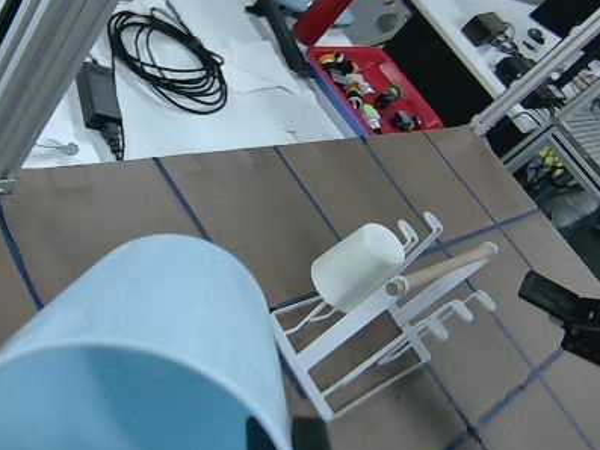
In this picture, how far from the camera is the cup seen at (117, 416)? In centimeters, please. 19.4 centimeters
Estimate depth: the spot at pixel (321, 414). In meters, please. 0.772 meters
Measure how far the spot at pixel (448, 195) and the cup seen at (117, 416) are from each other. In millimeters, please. 1171 millimeters
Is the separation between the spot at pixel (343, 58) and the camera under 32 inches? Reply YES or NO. NO
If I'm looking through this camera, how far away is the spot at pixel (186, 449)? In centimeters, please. 19.2 centimeters
